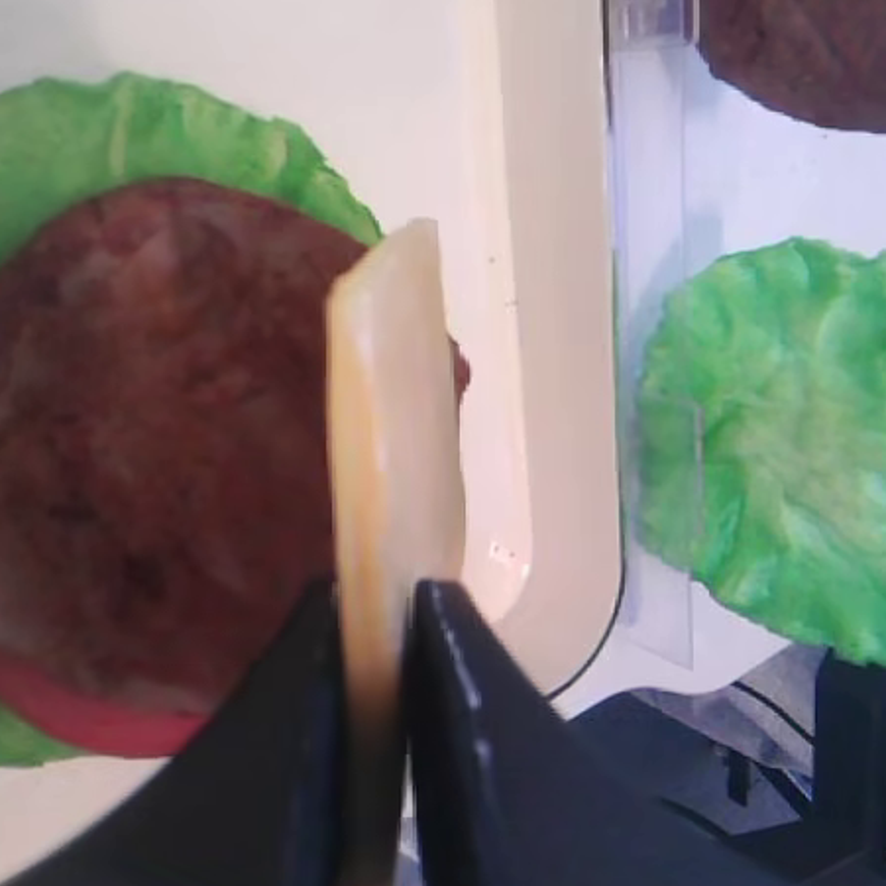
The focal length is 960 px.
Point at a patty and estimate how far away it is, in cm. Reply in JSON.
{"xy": [128, 499], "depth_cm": 15.0}
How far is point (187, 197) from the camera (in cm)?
14.9
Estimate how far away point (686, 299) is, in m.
0.27
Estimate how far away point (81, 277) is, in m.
0.14
